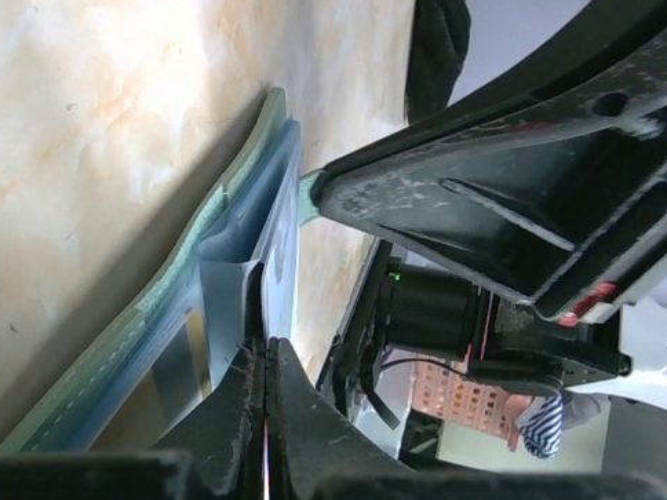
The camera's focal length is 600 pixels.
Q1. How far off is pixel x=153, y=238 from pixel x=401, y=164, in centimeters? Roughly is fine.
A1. 7 cm

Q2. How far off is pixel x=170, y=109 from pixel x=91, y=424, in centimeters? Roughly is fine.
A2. 7 cm

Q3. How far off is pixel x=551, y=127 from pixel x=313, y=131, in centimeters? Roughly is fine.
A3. 10 cm

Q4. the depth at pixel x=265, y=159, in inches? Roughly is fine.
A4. 7 in

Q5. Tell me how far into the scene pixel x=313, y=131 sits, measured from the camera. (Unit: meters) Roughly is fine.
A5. 0.24 m

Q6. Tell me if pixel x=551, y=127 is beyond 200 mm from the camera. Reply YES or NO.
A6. NO

